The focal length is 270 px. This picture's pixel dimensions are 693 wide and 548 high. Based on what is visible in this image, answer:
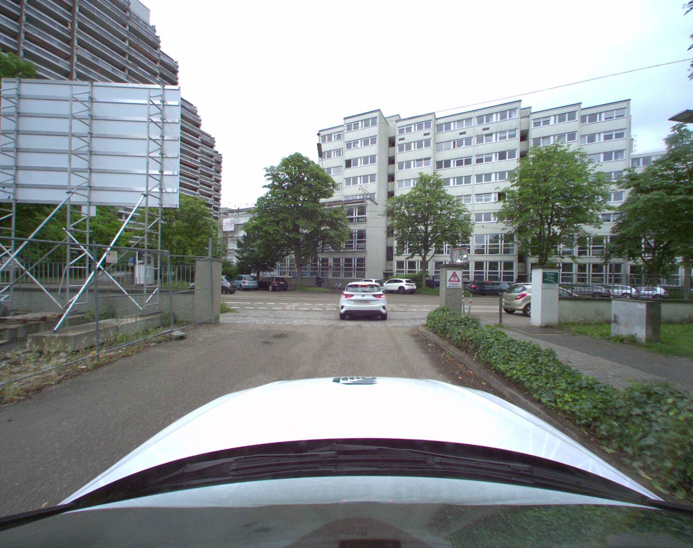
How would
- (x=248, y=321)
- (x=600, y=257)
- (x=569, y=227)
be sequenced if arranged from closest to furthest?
(x=248, y=321) → (x=569, y=227) → (x=600, y=257)

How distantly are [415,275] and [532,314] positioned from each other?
26.0 meters

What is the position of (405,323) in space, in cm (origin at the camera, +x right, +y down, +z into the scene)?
(201, 167, 909)

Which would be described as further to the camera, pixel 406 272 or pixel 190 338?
pixel 406 272

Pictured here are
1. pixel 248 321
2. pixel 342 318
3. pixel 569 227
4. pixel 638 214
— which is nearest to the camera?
pixel 248 321

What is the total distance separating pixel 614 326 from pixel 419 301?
38.2 feet

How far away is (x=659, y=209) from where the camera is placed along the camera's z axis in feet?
39.8

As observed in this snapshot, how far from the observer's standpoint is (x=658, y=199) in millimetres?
12551

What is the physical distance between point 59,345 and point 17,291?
5364mm

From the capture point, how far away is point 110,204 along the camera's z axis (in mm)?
7888

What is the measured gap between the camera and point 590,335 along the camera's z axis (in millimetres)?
6929

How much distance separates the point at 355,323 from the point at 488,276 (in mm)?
33998

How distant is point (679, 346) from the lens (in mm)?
5265

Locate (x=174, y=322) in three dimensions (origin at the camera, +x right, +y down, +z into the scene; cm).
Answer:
(-496, 139, 783)

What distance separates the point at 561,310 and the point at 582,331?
1056 mm

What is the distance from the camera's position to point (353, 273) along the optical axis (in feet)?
120

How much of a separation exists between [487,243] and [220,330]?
1503 inches

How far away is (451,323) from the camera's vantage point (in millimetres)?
5880

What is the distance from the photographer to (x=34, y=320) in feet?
21.2

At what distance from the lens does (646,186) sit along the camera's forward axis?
13.0 meters

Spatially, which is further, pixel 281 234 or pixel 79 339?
pixel 281 234

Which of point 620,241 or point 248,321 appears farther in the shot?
point 620,241

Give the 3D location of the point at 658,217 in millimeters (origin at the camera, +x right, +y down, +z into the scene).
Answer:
(17361, -3119, 14675)
